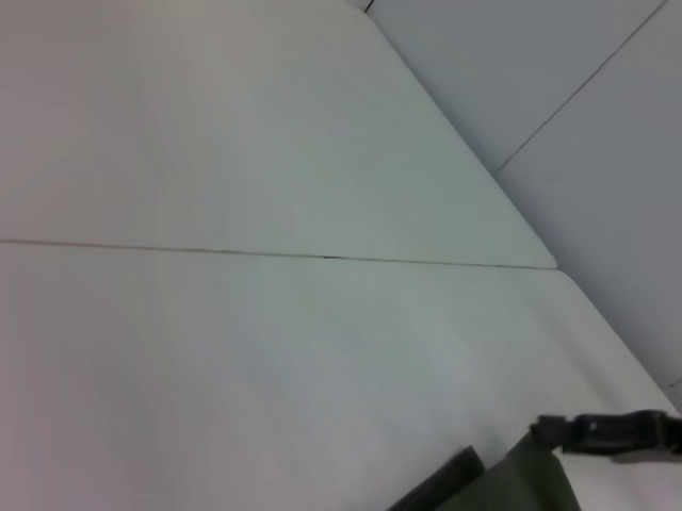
> does the point at 411,310 sit closer to the lens than the point at 340,56 does
Write 1 for yes and 0 for no.
1
> Along the viewing direction, how far away is the point at 26,270?
353 mm.
> I want to know how far the point at 26,270 is from the point at 340,56.
My estimate is 637 mm.
> Check whether the distance from the camera to the point at 506,136 exceeds 2000 mm. Write 1 for yes and 0 for no.
0
> what is distance of the point at 616,56 to the camera
Estimated at 860 mm.
> Range to the point at 58,145?
Close to 434 mm.
